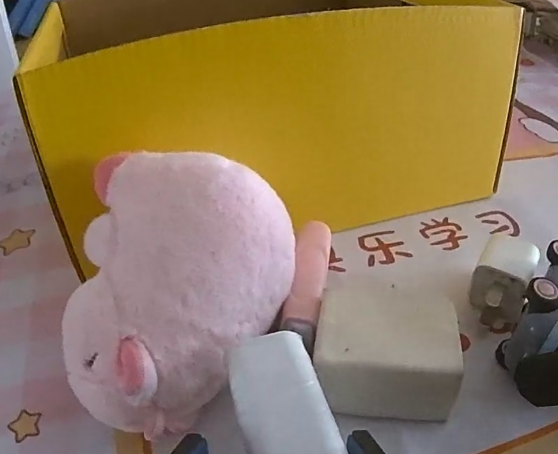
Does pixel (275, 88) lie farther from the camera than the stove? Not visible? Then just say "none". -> none
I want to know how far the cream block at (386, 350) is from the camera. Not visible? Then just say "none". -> Roughly 0.174 meters
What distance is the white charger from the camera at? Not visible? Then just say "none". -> Roughly 0.136 meters
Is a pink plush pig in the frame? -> Yes
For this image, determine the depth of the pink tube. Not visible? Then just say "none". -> Roughly 0.214 meters
